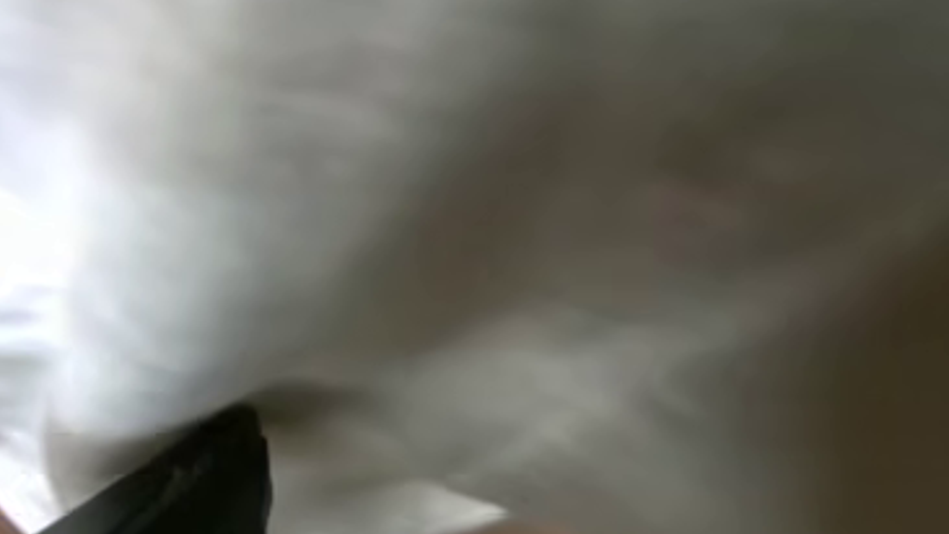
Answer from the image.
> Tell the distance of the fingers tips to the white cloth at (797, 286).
I'd put it at 4.5 cm.
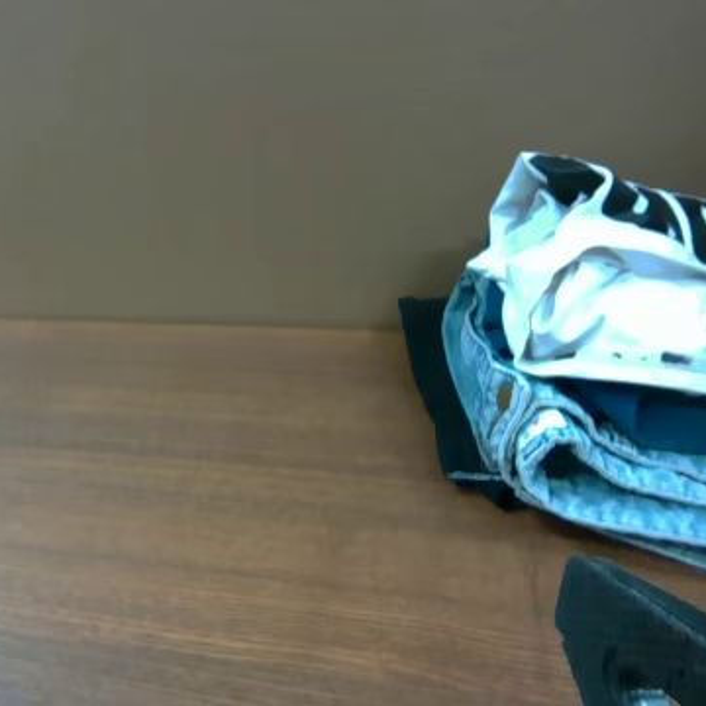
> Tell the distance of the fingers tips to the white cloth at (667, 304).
I'd put it at 33.6 cm.
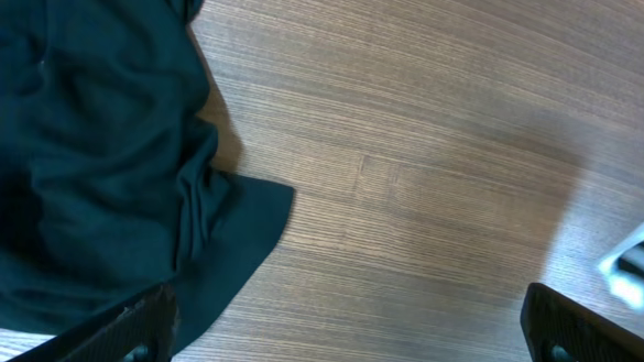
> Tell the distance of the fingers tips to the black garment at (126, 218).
I'd put it at 22.2 cm.
